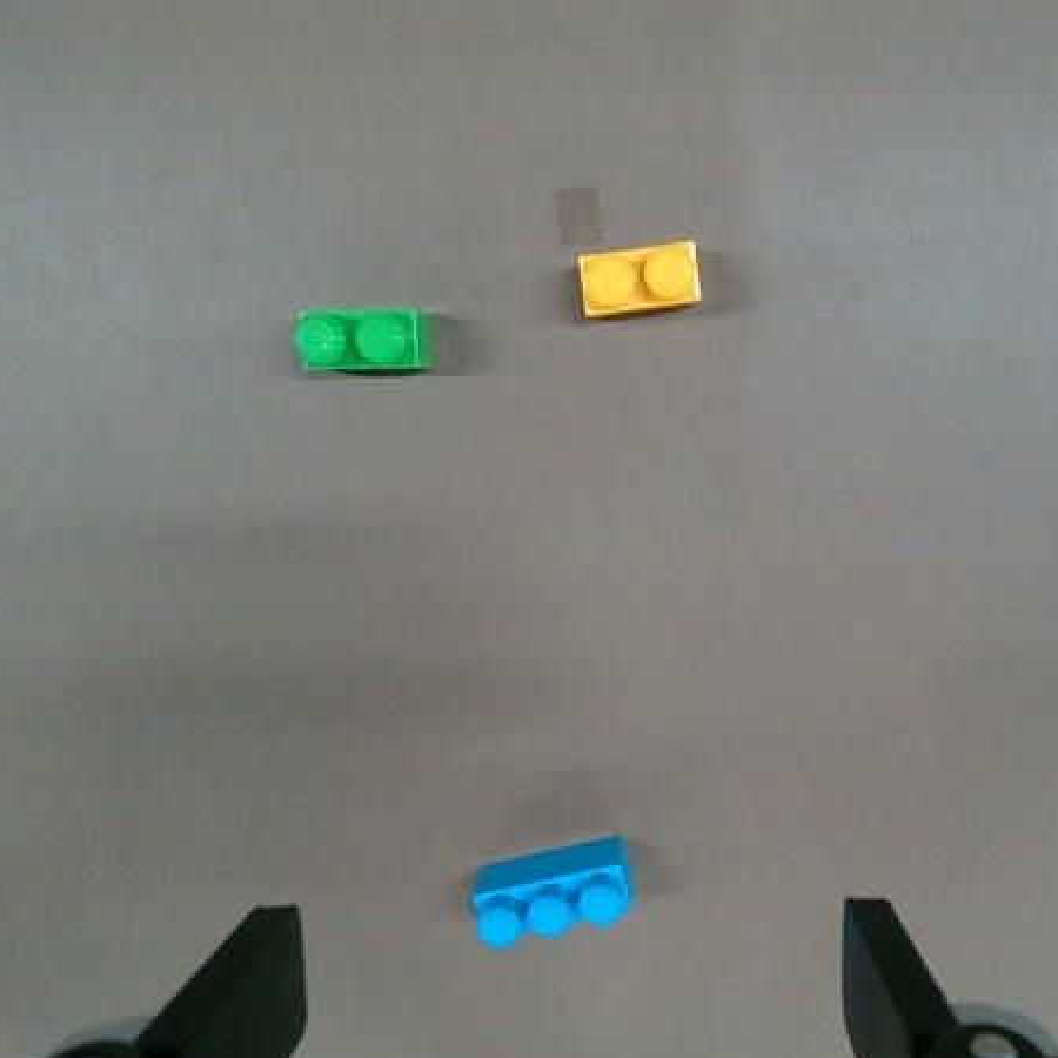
If a robot used the yellow block at <635, 280>'s position as its estimate of where the green brick at <332, 339> is, which way would that estimate be off in the image, left or right?
a: left b: right
b
If the image is split into two equal columns numbered 0 and 1 from the right, which holds the green brick at <332, 339>, column 1 or column 0?
a: column 0 b: column 1
b
